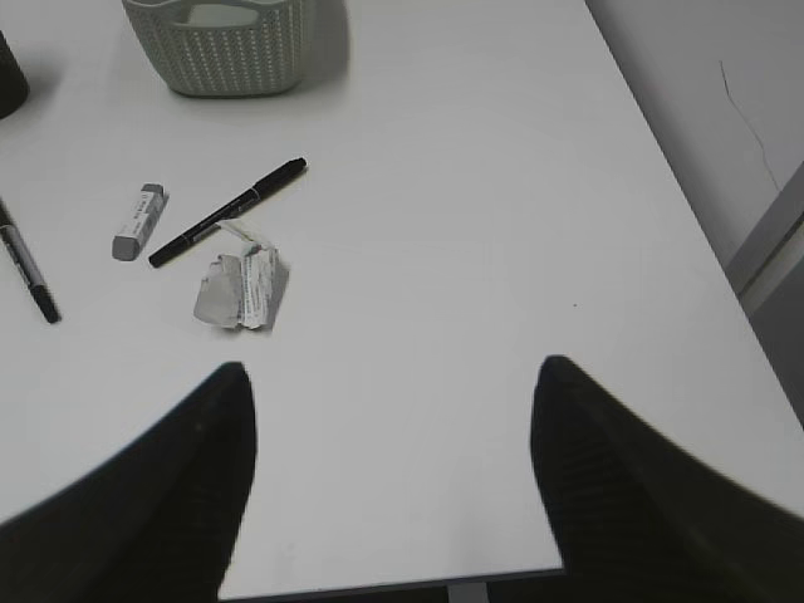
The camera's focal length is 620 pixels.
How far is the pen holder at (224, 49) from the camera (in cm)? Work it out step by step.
Actual size ≈ 12.9 cm
Edges: (143, 48), (309, 48)
Size in pixels = 309 - 143 = 166 px
Distance from the camera = focal length · actual size / size in pixels = 620 · 12.9 / 166 = 48.2 cm
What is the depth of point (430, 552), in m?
0.313
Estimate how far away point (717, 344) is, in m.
0.392
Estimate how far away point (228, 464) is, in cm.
10.2
